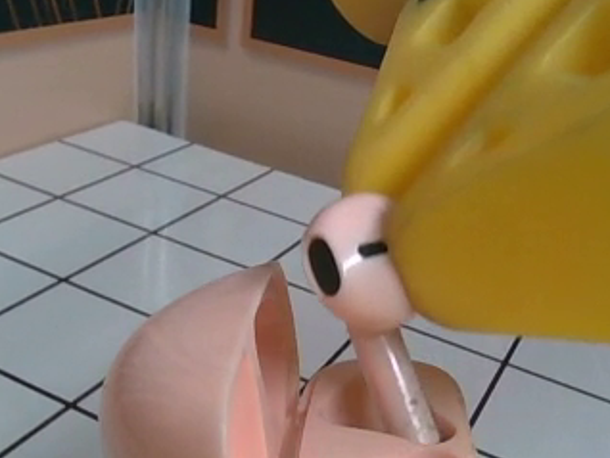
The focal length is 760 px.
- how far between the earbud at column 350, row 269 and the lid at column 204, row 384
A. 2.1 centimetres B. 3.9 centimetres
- A
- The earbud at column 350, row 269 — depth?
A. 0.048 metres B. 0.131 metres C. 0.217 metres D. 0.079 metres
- D
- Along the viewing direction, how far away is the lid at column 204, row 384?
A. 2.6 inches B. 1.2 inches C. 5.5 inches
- A
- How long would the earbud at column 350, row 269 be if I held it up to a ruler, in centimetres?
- 1.5 centimetres
